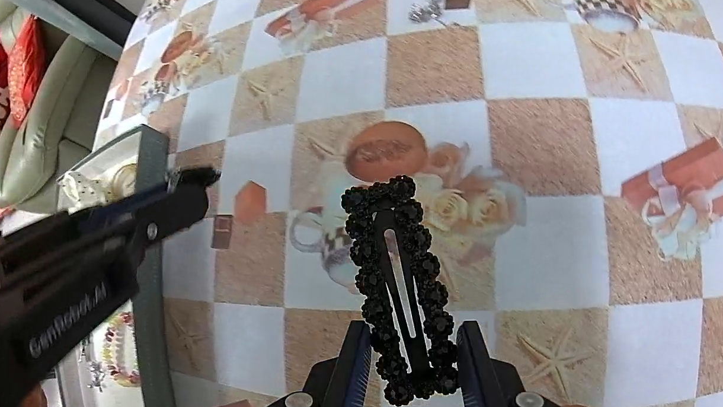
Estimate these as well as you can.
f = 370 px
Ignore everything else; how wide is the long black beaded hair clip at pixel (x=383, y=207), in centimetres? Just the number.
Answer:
2.5
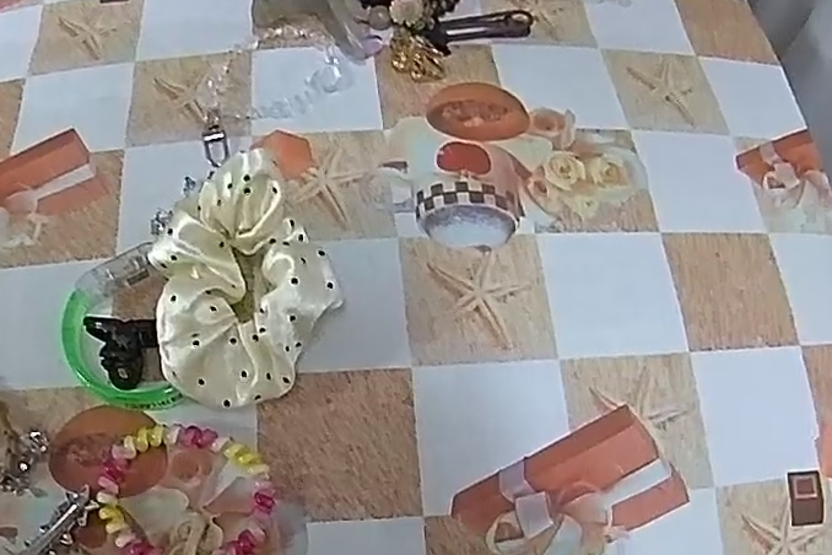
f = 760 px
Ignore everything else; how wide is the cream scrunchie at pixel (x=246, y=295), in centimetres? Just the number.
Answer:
6.9
